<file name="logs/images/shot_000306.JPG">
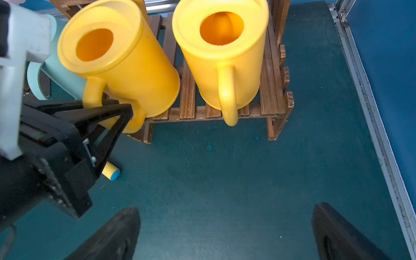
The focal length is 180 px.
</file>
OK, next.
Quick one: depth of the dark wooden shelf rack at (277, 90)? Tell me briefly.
0.257 m.

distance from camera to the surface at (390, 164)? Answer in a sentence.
It's roughly 0.337 m from the lens.

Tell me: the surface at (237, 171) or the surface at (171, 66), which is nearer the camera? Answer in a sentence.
The surface at (171, 66) is closer to the camera.

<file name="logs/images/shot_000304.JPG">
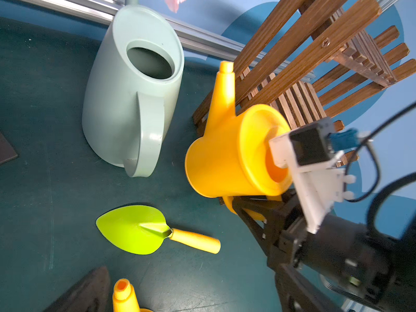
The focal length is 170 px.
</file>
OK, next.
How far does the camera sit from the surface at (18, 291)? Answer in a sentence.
I'd estimate 0.172 m.

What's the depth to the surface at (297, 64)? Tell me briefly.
0.224 m.

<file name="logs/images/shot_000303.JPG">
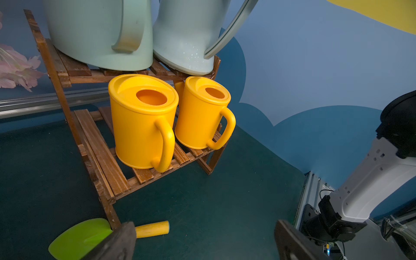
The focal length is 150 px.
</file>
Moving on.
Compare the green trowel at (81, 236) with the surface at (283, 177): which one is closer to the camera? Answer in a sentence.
The green trowel at (81, 236) is the nearer one.

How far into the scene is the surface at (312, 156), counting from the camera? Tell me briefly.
0.627 m from the camera.

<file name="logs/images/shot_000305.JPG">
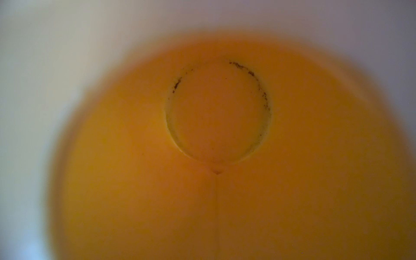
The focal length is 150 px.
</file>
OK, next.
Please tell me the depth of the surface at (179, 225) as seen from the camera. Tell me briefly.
0.078 m or so.

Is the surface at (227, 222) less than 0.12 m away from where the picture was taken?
Yes.

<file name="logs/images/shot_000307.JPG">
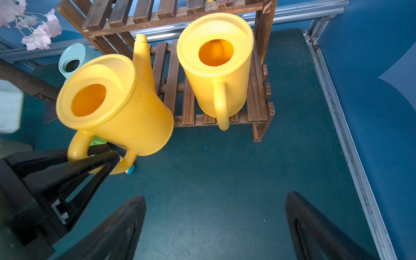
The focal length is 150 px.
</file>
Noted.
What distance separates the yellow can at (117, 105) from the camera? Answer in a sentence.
It's about 0.150 m away.

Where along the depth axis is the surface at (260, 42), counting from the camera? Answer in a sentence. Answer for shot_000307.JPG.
It's roughly 0.269 m from the lens.

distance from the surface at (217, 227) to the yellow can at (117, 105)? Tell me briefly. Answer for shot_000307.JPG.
Roughly 0.325 m in a straight line.

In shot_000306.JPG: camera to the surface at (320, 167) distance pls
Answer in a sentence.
It's roughly 0.352 m from the lens.

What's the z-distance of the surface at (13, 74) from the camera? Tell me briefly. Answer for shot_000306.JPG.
0.115 m, roughly.

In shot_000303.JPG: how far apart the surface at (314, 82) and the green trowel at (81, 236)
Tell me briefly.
Around 0.760 m.

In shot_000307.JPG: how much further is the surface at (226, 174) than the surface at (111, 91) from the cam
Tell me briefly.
By about 0.215 m.

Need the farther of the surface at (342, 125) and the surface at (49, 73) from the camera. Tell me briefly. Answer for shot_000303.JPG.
Looks like the surface at (342, 125).

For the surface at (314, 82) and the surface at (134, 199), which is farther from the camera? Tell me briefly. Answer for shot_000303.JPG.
Looks like the surface at (314, 82).

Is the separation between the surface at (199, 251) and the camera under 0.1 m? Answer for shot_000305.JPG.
Yes.

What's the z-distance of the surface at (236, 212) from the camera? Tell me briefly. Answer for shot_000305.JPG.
Roughly 0.082 m from the viewpoint.

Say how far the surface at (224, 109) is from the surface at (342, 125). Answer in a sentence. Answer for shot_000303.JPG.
I get 0.537 m.

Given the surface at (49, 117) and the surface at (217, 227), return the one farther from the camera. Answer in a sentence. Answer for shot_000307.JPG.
The surface at (49, 117) is farther.

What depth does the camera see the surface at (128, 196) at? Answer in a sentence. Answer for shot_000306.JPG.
I'd say 0.408 m.

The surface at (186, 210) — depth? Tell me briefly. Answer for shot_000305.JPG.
Depth: 0.082 m.

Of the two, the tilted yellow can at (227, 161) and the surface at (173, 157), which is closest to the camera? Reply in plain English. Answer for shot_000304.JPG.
The tilted yellow can at (227, 161), by the look of it.

